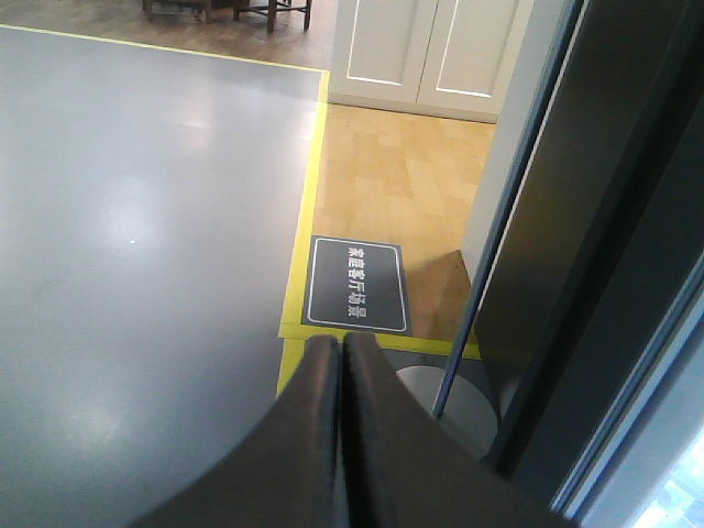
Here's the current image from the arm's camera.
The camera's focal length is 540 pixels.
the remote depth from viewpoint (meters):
Remote not found.
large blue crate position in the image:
Large blue crate not visible.
dark floor sign (x, y):
(356, 284)
